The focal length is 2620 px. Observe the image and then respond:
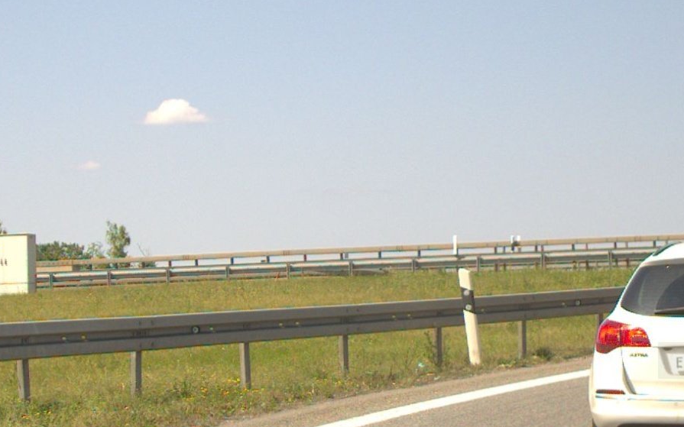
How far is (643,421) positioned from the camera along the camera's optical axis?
51.7 feet

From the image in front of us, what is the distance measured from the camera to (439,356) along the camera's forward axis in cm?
3146

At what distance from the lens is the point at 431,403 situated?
76.6ft

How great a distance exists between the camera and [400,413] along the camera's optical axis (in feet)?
72.4

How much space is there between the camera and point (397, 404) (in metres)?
23.0

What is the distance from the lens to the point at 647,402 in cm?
1582

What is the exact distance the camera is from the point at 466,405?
23.1 meters

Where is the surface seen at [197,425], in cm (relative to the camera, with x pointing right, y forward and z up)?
(-114, 2056, -166)

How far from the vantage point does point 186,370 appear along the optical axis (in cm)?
2865

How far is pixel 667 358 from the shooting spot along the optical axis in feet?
51.8
